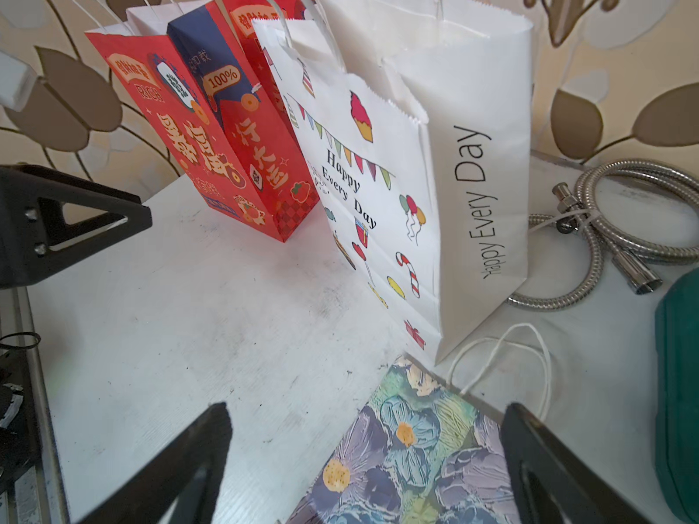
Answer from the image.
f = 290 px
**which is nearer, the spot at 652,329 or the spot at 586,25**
The spot at 652,329

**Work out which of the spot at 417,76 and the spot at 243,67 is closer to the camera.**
The spot at 417,76

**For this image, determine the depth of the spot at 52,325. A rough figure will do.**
49 cm

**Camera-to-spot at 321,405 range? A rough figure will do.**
32 cm

